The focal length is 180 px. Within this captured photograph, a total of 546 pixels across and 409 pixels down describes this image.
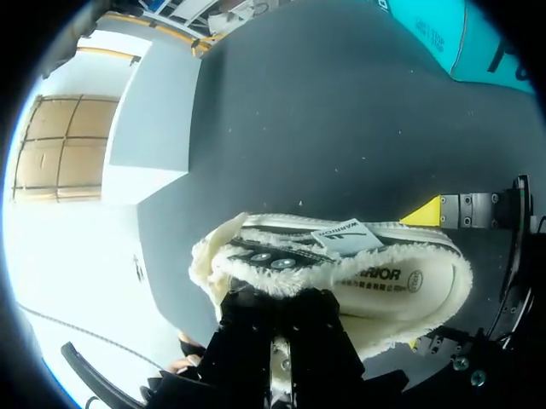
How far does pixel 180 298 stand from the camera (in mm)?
316

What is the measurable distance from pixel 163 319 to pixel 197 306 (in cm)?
134.9

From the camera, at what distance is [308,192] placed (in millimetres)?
166

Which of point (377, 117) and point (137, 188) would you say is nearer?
point (377, 117)

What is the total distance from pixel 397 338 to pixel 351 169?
0.138 metres

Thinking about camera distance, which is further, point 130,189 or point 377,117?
point 130,189

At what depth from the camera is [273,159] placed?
0.185m

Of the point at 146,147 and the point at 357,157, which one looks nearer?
the point at 357,157

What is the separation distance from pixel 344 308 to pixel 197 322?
0.313 metres

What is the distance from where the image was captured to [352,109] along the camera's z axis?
0.456 ft

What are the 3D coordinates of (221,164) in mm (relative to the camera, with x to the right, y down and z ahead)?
(-75, -60, 226)

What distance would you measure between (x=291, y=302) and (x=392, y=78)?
20.5 centimetres

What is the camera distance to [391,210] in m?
0.128

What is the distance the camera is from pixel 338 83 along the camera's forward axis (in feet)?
0.468

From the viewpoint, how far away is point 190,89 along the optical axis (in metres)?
0.267

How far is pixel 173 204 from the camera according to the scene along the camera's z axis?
0.298 m

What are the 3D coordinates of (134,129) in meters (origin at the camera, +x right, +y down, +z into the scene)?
(-0.210, -0.117, 0.180)

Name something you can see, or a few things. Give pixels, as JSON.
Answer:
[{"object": "fleecy tongue", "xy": [281, 277]}]
